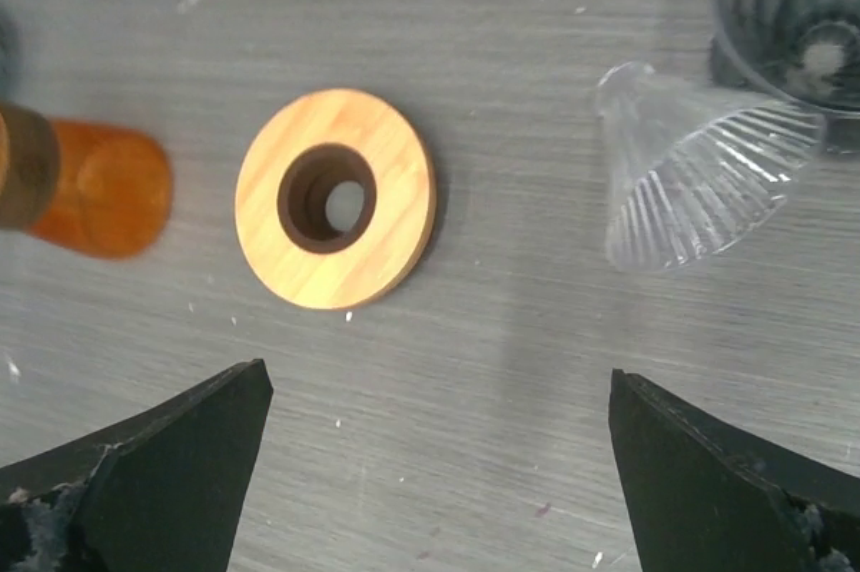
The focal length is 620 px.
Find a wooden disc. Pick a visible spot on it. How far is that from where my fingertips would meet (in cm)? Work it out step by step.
Where the fingertips would meet: at (434, 384), depth ≈ 14.9 cm
Wooden disc: at (335, 139), depth ≈ 33.8 cm
Forward = object depth - fingertip depth = 33.8 - 14.9 = 18.9 cm
Right of the fingertips ≈ -5.8 cm
Down from the fingertips ≈ -11.2 cm
Straight-line distance = √(forward² + right² + down²) = √(18.9² + (-5.8)² + (-11.2)²) = 22.7 cm
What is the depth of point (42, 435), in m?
0.44
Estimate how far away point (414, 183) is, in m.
0.32
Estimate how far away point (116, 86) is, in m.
0.42
